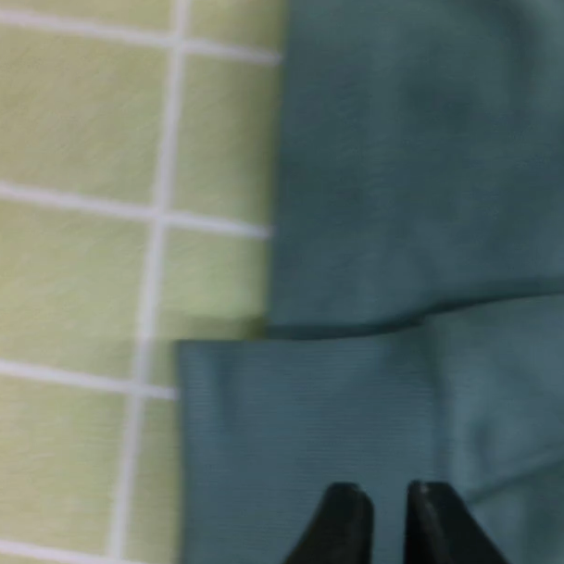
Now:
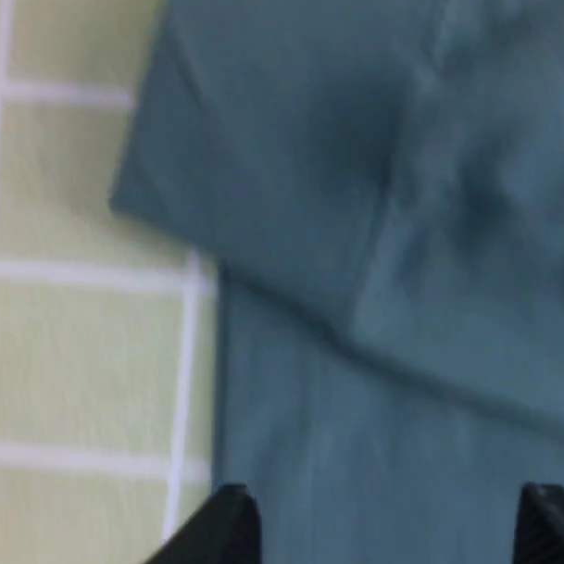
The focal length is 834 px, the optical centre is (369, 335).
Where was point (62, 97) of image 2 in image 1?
out of view
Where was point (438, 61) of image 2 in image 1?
out of view
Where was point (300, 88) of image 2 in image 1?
out of view
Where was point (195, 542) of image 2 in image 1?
on the gripper
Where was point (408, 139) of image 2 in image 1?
out of view
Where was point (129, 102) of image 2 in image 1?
out of view
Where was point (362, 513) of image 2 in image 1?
out of view
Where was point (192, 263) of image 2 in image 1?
out of view
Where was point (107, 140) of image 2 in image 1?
out of view
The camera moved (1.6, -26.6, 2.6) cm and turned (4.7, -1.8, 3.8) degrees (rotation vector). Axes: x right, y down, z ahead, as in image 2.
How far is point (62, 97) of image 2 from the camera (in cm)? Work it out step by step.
Same point in image 1: out of view, so can't triangulate
Depth by eye ≈ 20.0 cm
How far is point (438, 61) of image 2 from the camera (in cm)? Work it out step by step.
Same point in image 1: out of view, so can't triangulate
Depth by eye ≈ 19.7 cm
